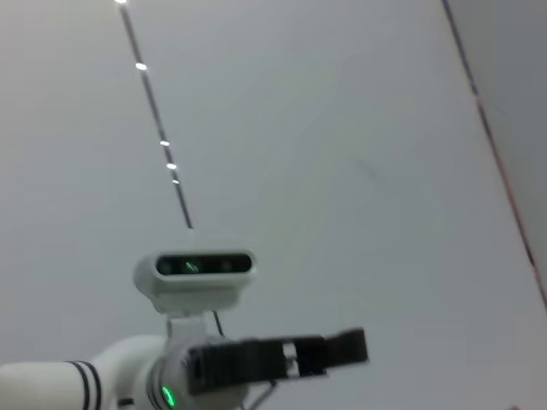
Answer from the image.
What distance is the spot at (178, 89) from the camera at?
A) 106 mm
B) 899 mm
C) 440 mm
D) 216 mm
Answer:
B
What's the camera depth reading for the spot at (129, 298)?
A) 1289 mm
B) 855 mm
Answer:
B
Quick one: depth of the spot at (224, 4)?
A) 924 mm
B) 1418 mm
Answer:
A
